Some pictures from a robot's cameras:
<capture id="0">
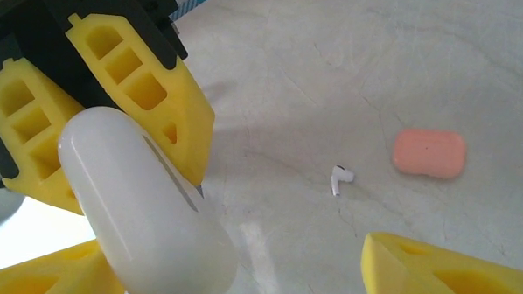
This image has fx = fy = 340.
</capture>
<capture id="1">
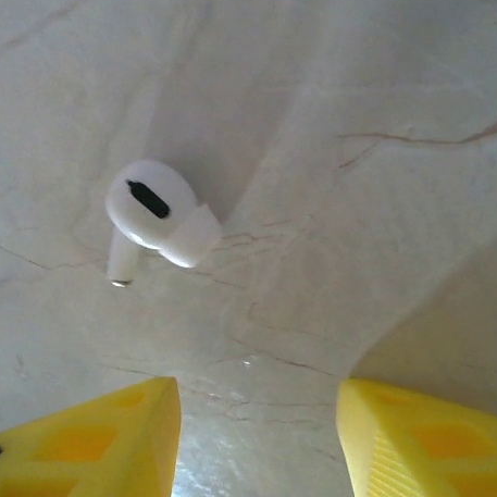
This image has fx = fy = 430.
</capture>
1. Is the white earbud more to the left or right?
Left
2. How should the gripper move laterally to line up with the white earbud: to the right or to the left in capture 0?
Right
